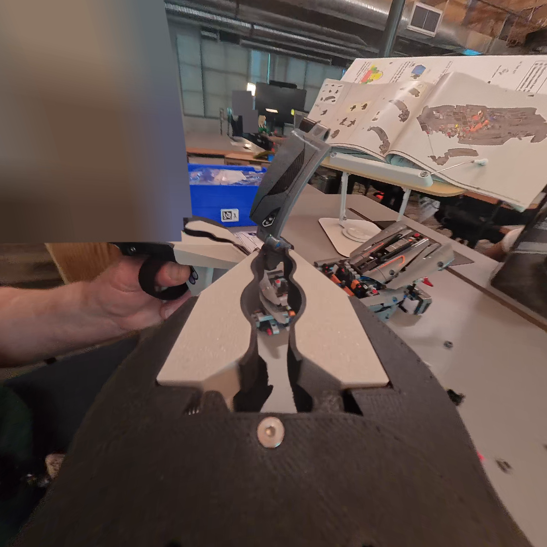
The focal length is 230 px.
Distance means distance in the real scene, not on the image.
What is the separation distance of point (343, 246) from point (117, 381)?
0.517 m

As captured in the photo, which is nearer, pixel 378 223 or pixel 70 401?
pixel 70 401

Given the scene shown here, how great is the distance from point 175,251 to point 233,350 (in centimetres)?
12.4

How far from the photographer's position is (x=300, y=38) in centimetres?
498.5

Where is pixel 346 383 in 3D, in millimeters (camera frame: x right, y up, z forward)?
(20, -30, 63)

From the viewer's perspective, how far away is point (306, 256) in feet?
1.588

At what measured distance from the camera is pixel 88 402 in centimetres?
33.9

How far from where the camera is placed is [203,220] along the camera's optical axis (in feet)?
0.778

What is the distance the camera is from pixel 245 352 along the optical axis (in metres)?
0.071

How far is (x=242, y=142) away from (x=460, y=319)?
256.3 cm

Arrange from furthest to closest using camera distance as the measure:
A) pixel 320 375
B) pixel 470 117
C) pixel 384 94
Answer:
pixel 384 94 → pixel 470 117 → pixel 320 375

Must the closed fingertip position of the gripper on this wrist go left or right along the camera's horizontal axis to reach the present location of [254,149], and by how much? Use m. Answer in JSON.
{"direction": "left", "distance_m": 0.168}

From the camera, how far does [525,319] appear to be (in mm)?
377

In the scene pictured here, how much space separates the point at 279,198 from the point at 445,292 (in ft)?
1.430

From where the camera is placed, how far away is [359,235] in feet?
1.879

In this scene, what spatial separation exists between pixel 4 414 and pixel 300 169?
37.6cm

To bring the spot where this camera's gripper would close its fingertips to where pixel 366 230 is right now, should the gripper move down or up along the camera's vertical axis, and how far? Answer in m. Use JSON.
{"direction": "up", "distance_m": 0.102}

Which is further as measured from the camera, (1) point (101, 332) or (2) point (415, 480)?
(1) point (101, 332)

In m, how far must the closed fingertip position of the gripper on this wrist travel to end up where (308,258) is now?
0.334

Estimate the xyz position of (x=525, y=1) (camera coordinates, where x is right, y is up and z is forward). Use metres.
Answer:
(4.182, 4.513, 3.808)

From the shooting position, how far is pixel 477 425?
23.1 cm

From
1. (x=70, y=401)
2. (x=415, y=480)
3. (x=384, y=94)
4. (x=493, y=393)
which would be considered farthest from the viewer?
(x=384, y=94)

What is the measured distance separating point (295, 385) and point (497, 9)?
23.731 ft

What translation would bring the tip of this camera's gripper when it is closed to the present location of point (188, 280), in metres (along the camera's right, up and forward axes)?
(-0.075, -0.021, 0.049)

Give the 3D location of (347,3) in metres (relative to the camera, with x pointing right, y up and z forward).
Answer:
(1.197, 4.350, 3.702)

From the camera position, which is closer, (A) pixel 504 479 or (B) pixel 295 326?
(B) pixel 295 326

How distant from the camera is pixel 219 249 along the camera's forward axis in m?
0.172
